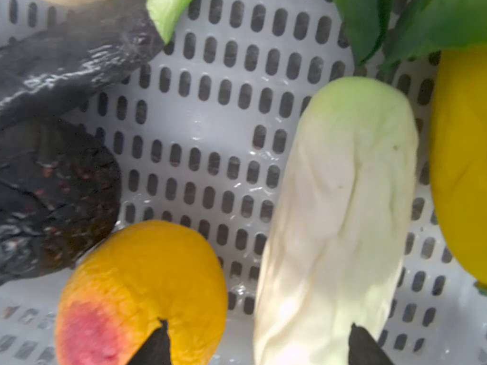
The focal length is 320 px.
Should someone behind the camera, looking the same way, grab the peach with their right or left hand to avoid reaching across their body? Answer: left
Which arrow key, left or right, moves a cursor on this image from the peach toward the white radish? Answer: right
